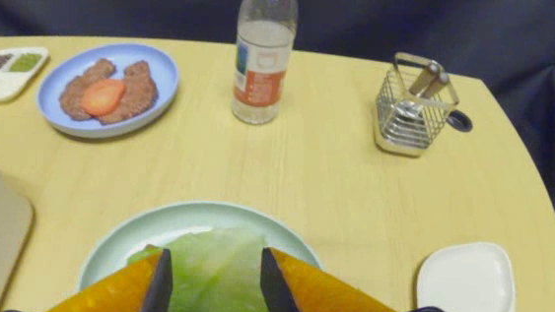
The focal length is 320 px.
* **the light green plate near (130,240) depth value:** 259 mm.
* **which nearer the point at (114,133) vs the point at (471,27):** The point at (114,133).
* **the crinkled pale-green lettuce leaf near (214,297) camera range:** 220 mm.
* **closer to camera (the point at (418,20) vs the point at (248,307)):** The point at (248,307).
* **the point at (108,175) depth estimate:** 319 mm.
